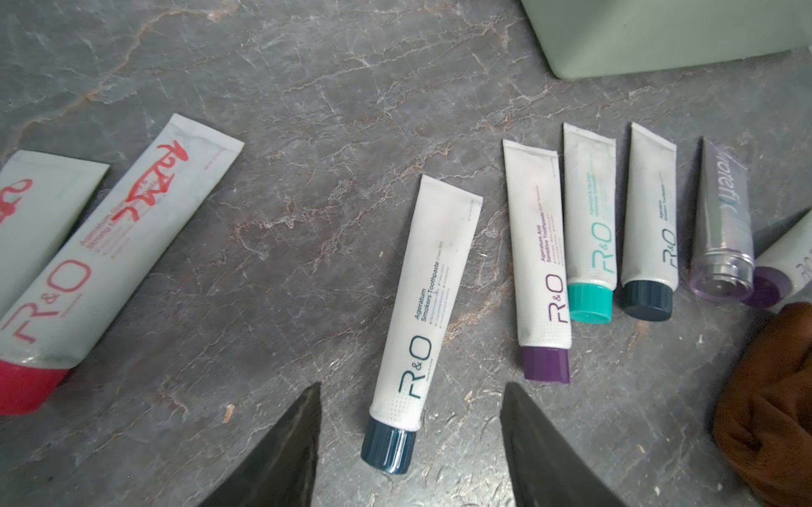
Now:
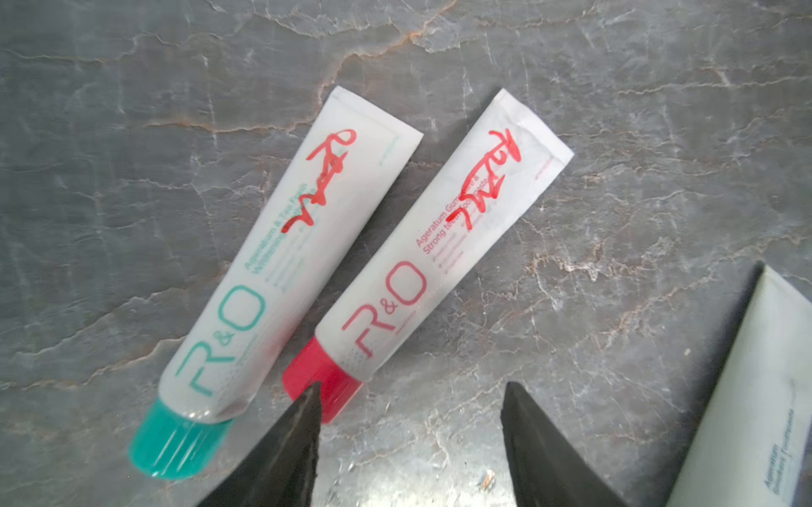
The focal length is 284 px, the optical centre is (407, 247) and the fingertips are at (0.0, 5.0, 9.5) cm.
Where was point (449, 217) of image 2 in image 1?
[115, 217]
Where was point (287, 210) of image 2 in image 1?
out of view
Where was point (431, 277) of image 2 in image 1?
[96, 265]
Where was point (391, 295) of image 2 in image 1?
[52, 289]
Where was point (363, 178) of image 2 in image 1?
[40, 212]
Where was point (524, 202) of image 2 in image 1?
[200, 188]
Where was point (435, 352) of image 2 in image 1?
[157, 329]
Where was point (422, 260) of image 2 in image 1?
[85, 254]
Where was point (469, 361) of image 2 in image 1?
[192, 325]
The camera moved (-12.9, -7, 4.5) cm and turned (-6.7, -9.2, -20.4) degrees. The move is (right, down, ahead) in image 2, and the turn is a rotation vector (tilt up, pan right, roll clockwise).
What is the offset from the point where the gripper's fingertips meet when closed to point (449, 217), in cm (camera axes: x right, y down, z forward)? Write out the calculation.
Same point in image 1: (115, 217)
Lens distortion: small
With the camera's turn undone = (115, 217) rotated by (6.7, 9.2, 20.4) degrees = (217, 106)
Disparity in x = 217 − 449 = -232 px
Pixels from centre = 217 − 407 = -190 px
Depth = (focal length × move right − pixels from centre × move ahead) / disparity = (284 × (-12.9) − (-190) × 4.5) / (-232) = (-3663.6 − (-855)) / (-232) = -2808.6 / (-232) = 12.1 cm
Right of the camera = (x − centre x) × depth / focal length = (449 − 407) × 12.1 / 284 = 1.8 cm
Down from the camera = (y − centre y) × depth / focal length = (217 − 247) × 12.1 / 284 = -1.3 cm
From the fingertips = (right, down, depth) − fingertips = (1.8, -1.3, 12.1) − (0.0, 5.0, 9.5) = (1.8, -6.3, 2.6) cm
Between the fingers? no
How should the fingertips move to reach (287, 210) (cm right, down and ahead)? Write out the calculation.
Same point in image 1: out of view, so can't triangulate
Estimated depth ≈ 11.5 cm
Right of the camera = (x − centre x) × depth / focal length = (287 − 407) × 11.5 / 284 = -4.9 cm
Down from the camera = (y − centre y) × depth / focal length = (210 − 247) × 11.5 / 284 = -1.5 cm
From the fingertips = (right, down, depth) − fingertips = (-4.9, -1.5, 11.5) − (0.0, 5.0, 9.5) = (-4.9, -6.5, 2.0) cm
Between the fingers? no
